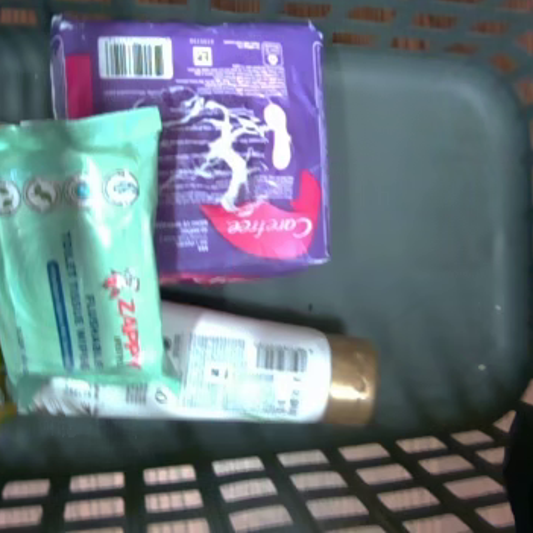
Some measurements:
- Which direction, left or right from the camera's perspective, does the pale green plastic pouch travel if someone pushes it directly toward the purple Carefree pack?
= right
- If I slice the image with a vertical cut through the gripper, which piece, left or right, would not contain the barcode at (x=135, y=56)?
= right
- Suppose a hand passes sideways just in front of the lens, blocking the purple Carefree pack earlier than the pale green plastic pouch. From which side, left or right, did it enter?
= right
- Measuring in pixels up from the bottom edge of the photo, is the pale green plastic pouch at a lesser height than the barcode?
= yes
